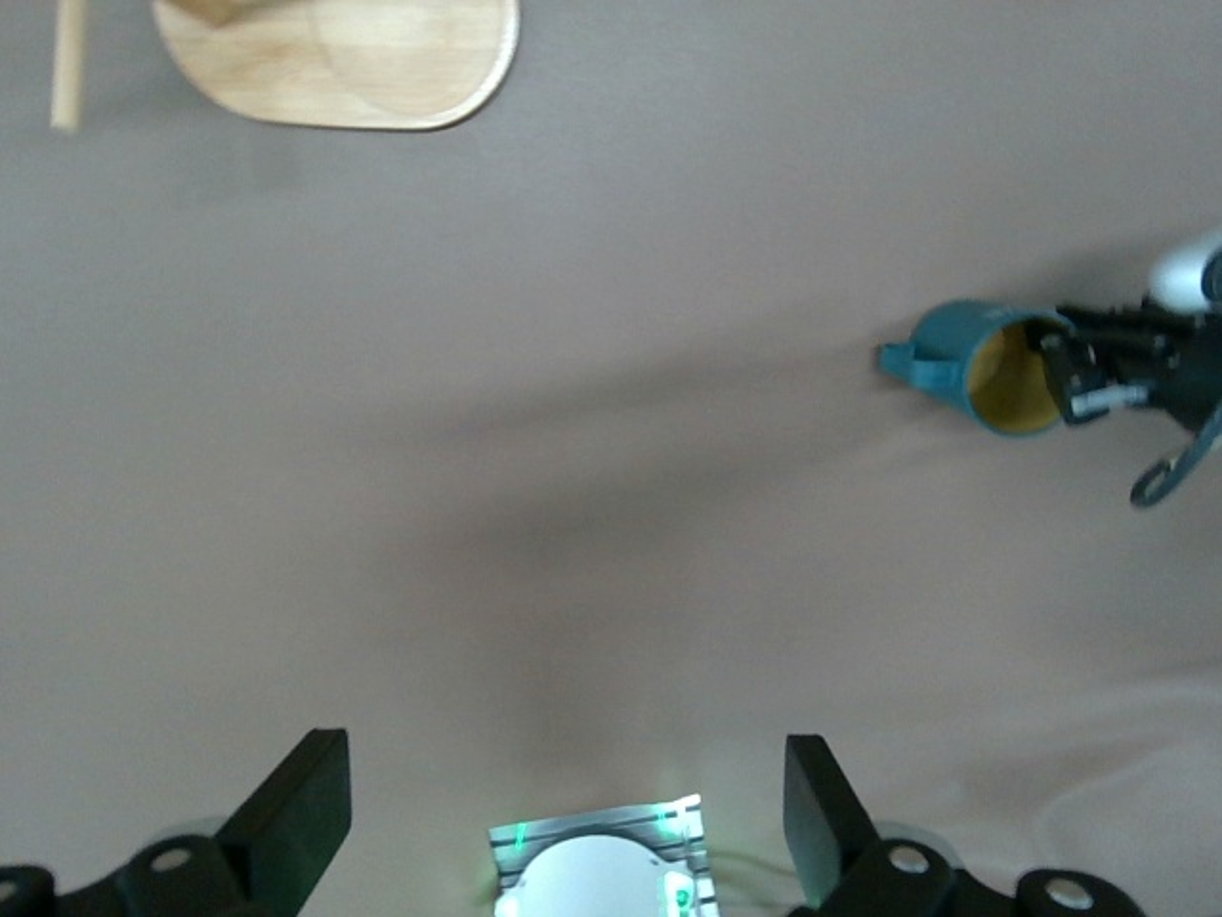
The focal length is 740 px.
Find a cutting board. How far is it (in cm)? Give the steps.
Position in the image: (384, 65)
Endpoints: (178, 64), (508, 64)
Apparent size = 508 - 178 = 330 px
True size ≈ 20.7 cm
Distance from the camera = focal length * true size / apparent size = 740 * 20.7 / 330 = 46.4 cm
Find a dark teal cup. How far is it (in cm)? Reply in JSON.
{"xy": [969, 354], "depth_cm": 46.2}
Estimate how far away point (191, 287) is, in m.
0.508
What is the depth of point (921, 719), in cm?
65.7
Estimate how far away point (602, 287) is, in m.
0.521
